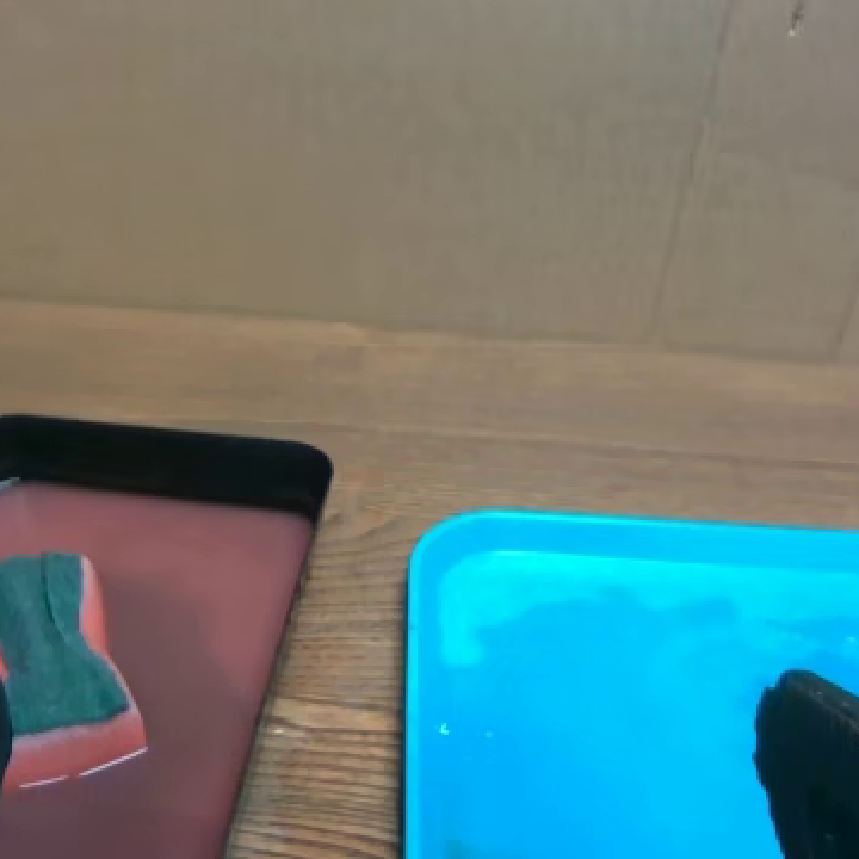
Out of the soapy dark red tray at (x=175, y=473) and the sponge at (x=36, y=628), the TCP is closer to the sponge.
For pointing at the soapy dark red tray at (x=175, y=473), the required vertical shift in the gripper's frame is down.
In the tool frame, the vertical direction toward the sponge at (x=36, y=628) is down.
